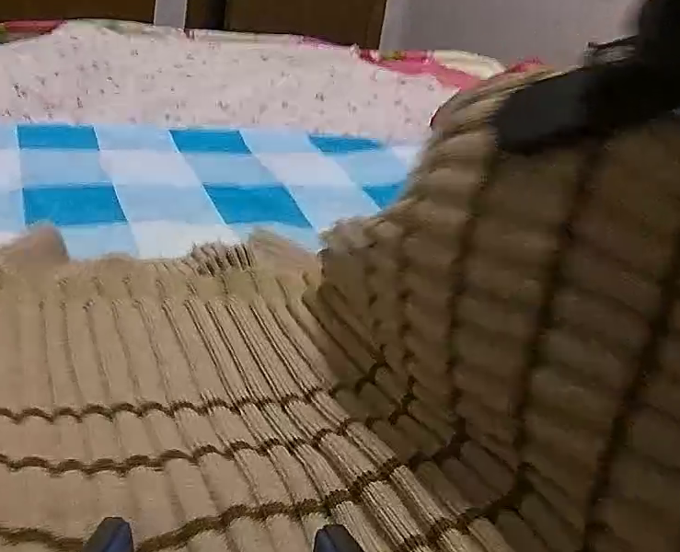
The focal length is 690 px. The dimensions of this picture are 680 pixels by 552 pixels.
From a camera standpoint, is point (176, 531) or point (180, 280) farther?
point (180, 280)

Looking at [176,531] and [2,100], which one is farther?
[2,100]

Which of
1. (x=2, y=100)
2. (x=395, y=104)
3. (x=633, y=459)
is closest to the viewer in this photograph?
(x=633, y=459)

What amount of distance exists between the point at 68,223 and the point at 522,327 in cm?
26.1

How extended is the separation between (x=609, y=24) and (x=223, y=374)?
7.255 feet

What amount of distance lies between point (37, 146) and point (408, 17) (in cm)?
288.5

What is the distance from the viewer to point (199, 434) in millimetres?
188

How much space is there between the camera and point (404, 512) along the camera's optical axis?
17.5 cm

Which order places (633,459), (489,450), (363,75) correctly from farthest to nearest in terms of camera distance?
(363,75) → (489,450) → (633,459)

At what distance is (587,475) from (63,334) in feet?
0.573

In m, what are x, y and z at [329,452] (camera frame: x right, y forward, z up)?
(-0.002, 0.195, -0.051)

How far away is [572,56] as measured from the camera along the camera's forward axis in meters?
2.177

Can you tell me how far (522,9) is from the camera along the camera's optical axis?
2381 millimetres

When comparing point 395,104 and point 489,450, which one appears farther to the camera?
point 395,104

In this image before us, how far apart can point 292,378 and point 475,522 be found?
0.080 meters

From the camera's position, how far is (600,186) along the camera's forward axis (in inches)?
6.16

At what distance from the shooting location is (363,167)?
0.505 metres

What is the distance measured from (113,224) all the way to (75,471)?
21.3 cm

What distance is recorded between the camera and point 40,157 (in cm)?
40.9

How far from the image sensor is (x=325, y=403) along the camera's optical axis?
0.215m

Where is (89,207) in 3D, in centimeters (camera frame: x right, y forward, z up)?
(-13.9, 36.8, 4.1)

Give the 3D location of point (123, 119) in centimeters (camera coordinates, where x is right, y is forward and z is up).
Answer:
(-19.3, 59.9, 14.9)

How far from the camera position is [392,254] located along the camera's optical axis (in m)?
0.214
